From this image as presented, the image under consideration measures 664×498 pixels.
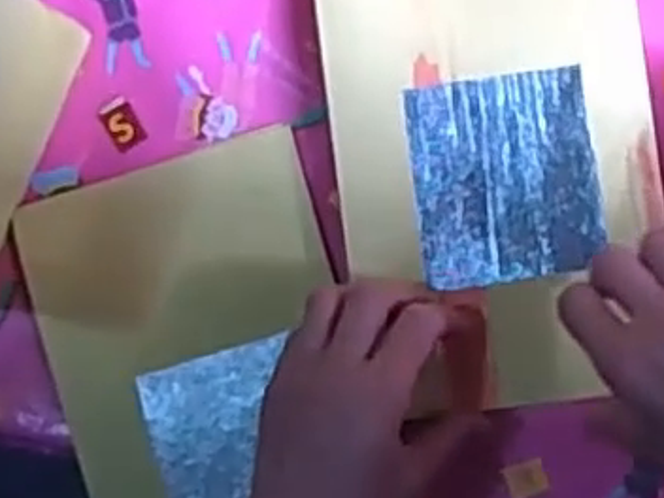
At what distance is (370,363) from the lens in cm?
51.2

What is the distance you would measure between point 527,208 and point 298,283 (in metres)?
0.128

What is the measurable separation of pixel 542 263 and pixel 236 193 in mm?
167

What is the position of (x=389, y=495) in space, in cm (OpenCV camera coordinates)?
(2.6, 10.7, 51.1)

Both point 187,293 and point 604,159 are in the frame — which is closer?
point 604,159

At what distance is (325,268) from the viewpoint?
601mm

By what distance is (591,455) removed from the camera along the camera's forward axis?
1.899 feet

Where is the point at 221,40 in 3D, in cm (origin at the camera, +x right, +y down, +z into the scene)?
(-5.8, -11.0, 61.4)

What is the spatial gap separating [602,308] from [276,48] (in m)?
0.237

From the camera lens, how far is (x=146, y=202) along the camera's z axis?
62.1cm

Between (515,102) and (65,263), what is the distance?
0.813ft

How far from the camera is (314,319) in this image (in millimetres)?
532

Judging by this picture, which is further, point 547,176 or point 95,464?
point 95,464

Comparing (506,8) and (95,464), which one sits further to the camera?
(95,464)

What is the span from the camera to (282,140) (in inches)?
24.00

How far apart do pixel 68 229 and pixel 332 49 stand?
0.169 metres

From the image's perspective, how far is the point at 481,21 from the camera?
56.2 cm

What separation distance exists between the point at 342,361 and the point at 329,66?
6.00 inches

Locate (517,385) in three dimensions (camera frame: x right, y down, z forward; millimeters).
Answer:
(91, 67, 562)

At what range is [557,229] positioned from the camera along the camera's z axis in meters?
0.554

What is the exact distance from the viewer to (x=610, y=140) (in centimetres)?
54.8
